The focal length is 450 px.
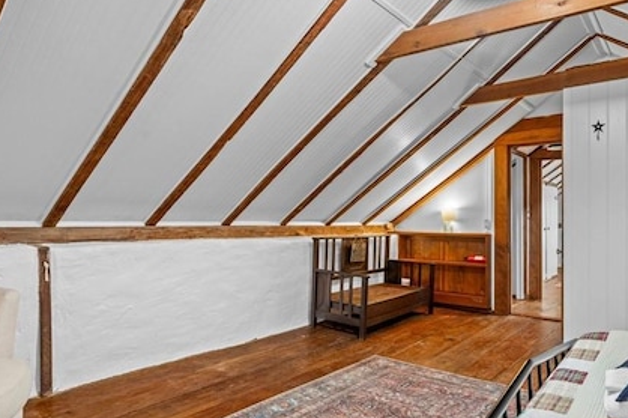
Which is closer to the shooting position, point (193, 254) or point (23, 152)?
point (23, 152)

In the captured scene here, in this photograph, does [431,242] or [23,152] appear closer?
[23,152]

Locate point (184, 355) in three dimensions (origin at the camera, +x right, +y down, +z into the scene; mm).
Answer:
(-1047, 1215, 3890)

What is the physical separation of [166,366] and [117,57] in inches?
91.2

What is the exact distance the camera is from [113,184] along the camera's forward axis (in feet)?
10.9

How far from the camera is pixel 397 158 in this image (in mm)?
4876

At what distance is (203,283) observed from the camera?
4.05 metres

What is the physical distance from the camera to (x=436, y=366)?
3462 mm

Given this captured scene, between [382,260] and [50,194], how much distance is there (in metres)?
3.81

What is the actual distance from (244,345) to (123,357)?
1.05m

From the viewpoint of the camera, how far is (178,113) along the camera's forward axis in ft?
9.97

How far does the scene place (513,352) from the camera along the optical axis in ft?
12.4

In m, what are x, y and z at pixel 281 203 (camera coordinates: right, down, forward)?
(-0.29, -0.05, 4.58)

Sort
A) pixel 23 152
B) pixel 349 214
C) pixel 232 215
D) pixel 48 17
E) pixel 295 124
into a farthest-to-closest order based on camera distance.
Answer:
pixel 349 214 > pixel 232 215 > pixel 295 124 > pixel 23 152 > pixel 48 17

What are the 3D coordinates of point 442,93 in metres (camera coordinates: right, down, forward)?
(1.23, -1.09, 4.23)

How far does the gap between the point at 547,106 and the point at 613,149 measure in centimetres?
142

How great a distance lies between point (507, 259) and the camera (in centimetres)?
526

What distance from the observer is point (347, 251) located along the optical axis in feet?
16.6

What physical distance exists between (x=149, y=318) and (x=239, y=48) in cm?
215

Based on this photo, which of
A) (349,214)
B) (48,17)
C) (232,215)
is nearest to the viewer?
(48,17)

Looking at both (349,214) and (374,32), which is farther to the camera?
(349,214)

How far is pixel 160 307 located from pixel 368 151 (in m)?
2.31

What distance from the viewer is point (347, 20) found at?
118 inches
